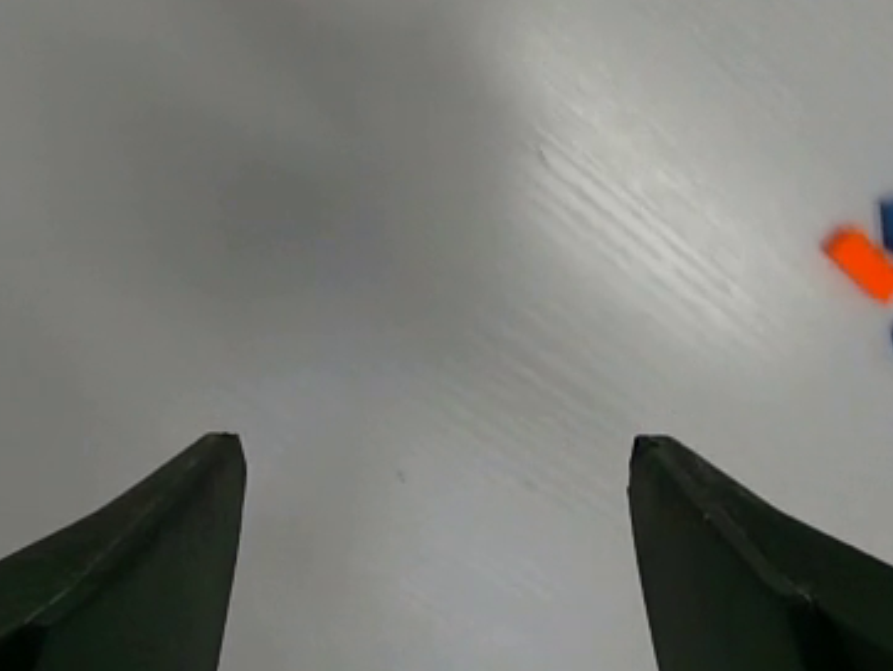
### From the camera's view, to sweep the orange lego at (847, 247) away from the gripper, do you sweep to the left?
No.

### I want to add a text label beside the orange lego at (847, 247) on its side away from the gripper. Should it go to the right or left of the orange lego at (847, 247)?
Right.

